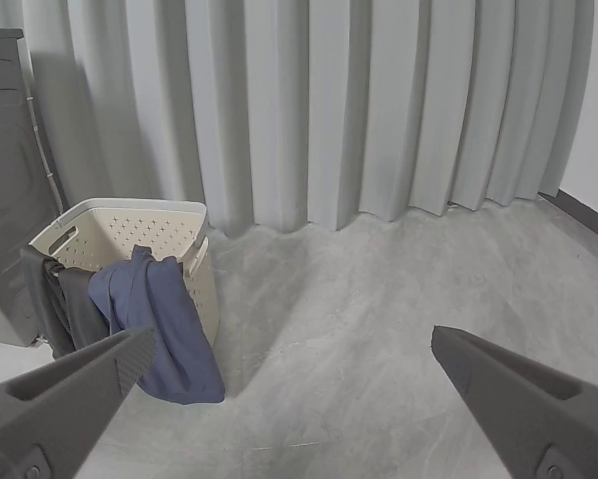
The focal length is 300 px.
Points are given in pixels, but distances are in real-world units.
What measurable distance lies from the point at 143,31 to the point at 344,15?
2.015 ft

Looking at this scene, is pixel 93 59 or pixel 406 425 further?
pixel 93 59

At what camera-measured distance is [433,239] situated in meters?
1.12

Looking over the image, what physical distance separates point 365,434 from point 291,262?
59.2 centimetres

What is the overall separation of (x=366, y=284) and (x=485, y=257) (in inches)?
18.98

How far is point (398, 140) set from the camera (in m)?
0.99

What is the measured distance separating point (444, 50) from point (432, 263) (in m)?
0.76

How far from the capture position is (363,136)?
3.369 feet

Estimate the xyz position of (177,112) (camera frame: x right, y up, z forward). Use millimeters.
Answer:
(-386, 390, 834)

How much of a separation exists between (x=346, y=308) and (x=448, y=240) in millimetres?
541

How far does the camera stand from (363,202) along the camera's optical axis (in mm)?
1202

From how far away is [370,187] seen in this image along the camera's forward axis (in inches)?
45.24

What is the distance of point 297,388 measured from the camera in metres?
0.67

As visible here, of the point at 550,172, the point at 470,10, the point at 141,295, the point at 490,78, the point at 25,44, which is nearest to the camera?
the point at 141,295

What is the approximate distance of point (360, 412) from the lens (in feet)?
2.01

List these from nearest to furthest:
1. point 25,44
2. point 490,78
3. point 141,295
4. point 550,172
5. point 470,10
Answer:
point 141,295, point 25,44, point 470,10, point 490,78, point 550,172

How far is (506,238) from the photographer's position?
3.601 feet

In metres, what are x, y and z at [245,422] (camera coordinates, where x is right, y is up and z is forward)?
(-0.109, -0.394, 0.596)

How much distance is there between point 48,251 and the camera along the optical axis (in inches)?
21.68

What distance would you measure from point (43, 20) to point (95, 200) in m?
0.64

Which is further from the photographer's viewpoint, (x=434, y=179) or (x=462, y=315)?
(x=434, y=179)

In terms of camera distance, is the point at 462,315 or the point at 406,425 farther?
the point at 462,315

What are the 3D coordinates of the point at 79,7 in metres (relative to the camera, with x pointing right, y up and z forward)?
(-0.659, 0.654, 0.573)
